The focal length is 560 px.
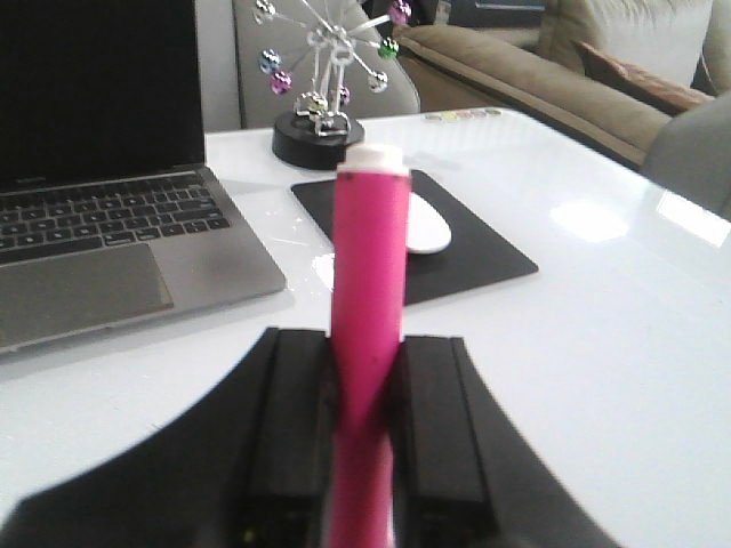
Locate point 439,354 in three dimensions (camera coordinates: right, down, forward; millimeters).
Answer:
(14, 20, 105)

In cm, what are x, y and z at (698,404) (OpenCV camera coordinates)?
(23.0, 10.8, 39.2)

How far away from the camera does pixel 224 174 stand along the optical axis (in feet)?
1.900

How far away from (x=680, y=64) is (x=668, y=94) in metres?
0.821

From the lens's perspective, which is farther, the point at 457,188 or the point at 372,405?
the point at 457,188

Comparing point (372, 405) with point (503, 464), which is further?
point (372, 405)

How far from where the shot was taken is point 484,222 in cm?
56.6

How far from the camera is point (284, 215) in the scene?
0.528 meters

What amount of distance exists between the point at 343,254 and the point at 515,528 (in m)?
0.055

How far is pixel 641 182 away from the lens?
2.312 feet

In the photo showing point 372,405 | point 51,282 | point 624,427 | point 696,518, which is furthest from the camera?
point 51,282

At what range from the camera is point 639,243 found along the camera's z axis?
0.570 metres

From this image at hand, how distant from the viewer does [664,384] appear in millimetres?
405

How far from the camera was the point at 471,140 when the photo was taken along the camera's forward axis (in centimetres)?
74.5

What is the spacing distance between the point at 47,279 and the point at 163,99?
206 mm

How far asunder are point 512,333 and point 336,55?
331mm

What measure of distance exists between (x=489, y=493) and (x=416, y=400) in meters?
0.022

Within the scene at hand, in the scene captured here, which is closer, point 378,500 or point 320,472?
point 320,472

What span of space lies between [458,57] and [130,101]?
44.69 inches

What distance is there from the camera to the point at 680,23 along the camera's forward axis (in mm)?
1778

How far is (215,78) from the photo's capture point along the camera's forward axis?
81.4cm

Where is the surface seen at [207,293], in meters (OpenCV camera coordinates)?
(-0.115, 0.033, 0.407)

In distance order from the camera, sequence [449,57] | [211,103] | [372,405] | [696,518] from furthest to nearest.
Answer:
[449,57] → [211,103] → [696,518] → [372,405]
